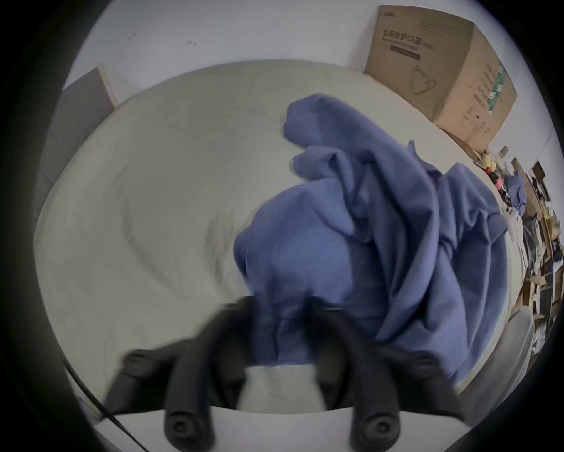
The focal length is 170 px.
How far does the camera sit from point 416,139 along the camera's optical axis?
23.7cm

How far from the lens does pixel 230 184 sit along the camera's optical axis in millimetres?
154

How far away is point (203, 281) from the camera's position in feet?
0.363

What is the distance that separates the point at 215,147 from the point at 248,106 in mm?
123

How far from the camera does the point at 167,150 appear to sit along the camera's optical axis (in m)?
0.181

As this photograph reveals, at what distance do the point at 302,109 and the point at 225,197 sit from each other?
0.160 meters

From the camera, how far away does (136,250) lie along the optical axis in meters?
0.118

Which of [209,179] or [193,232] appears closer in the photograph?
[193,232]

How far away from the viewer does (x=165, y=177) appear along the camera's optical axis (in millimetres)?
159

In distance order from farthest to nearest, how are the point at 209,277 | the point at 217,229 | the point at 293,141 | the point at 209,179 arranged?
the point at 293,141
the point at 209,179
the point at 217,229
the point at 209,277

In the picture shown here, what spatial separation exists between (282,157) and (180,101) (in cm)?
34.7

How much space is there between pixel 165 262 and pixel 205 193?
74 mm

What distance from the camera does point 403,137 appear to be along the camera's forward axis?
0.747ft

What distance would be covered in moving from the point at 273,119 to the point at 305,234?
0.600ft

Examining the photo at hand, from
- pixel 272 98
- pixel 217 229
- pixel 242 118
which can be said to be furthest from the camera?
pixel 272 98

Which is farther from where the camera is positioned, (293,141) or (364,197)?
(293,141)

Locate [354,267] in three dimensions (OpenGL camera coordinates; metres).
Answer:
(0.064, -0.037, -0.138)

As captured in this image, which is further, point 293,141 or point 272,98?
point 272,98

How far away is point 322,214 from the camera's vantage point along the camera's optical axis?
0.455 feet

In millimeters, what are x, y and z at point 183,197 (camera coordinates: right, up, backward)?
(-99, 29, -146)

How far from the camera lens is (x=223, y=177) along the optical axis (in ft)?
0.520

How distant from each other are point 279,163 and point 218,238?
0.099 m

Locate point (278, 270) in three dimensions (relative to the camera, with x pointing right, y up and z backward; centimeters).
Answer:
(-0.3, -3.3, -12.1)
